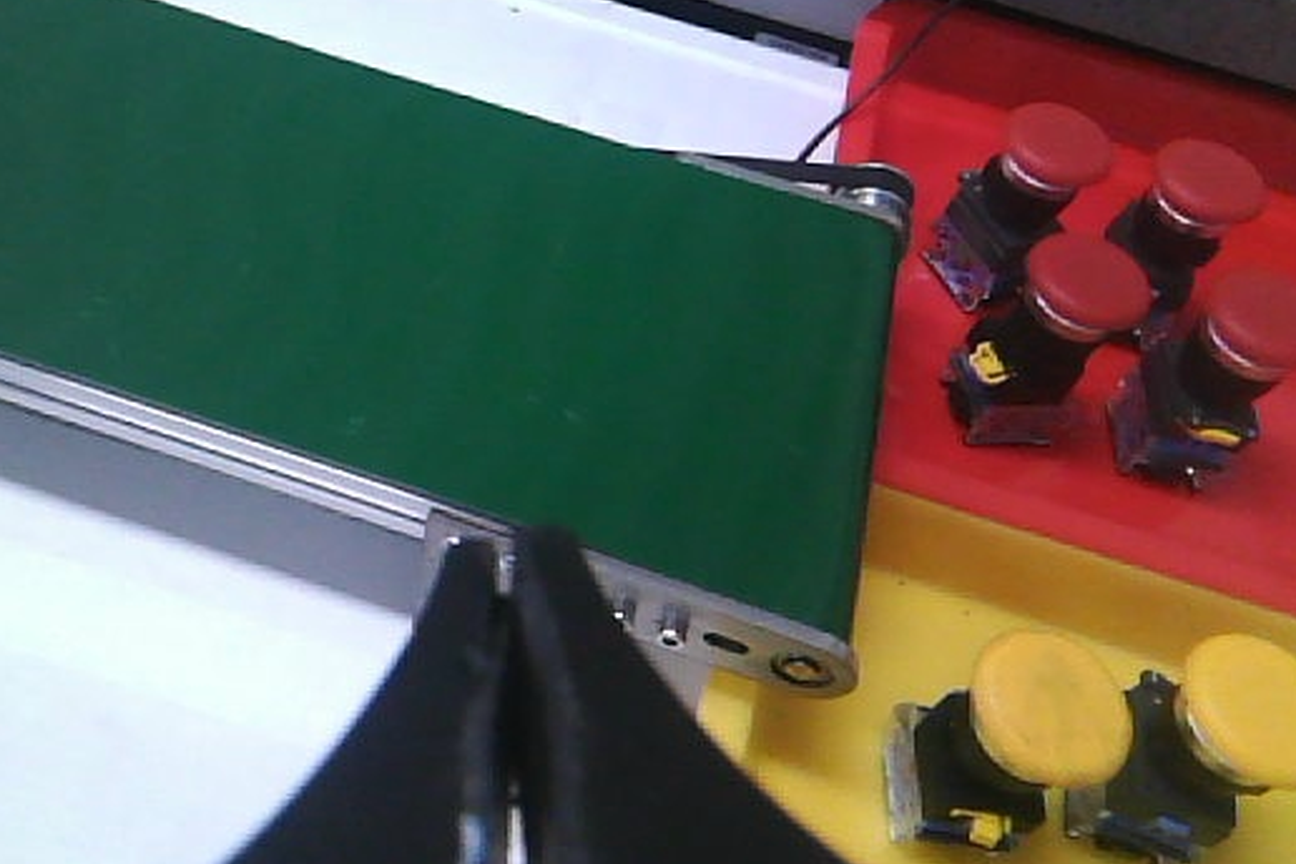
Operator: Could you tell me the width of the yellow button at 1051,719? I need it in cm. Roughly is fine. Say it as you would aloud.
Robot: four centimetres
